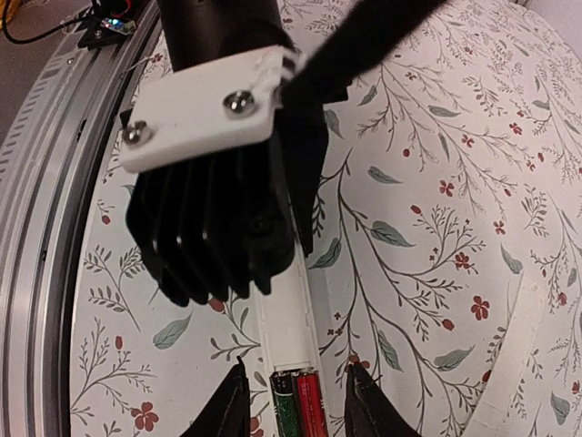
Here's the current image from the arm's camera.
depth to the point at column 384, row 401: 6.7 centimetres.
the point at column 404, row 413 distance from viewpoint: 15.2 centimetres.
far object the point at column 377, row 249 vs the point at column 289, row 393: The point at column 377, row 249.
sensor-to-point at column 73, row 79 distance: 25.9 centimetres.
